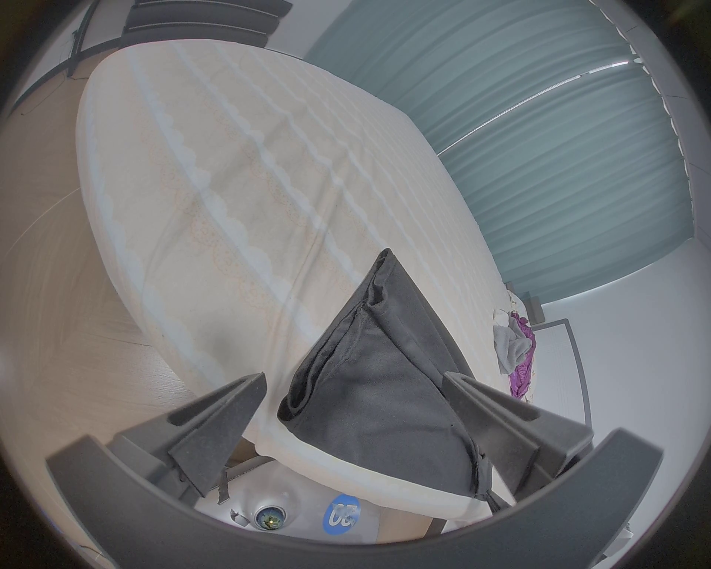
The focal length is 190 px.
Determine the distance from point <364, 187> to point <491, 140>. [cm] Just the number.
152.4
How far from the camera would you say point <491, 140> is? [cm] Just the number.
99.5
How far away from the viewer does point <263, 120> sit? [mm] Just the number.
169
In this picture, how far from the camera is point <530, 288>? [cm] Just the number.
142.9
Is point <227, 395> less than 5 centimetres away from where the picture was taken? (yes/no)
No.
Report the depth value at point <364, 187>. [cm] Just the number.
26.4
